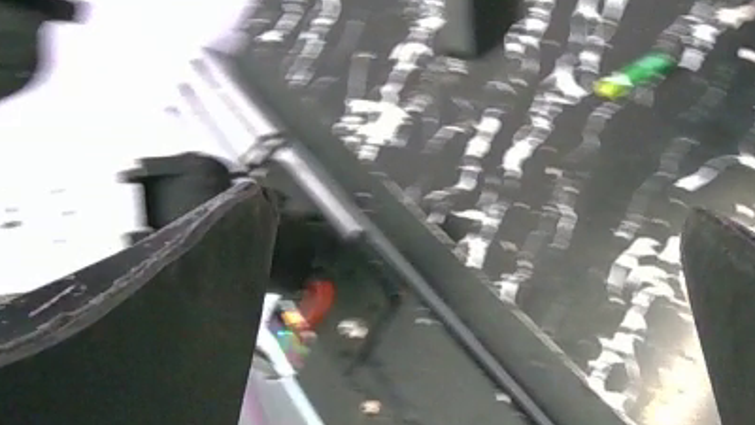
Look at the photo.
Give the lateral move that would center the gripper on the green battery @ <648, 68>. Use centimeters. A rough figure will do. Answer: right: 10
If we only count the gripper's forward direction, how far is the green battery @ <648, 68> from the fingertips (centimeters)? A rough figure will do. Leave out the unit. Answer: 22
